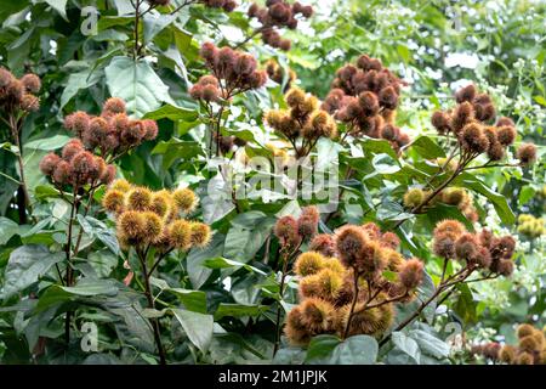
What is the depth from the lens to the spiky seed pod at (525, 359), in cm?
136.1
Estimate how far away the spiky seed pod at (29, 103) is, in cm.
180.4
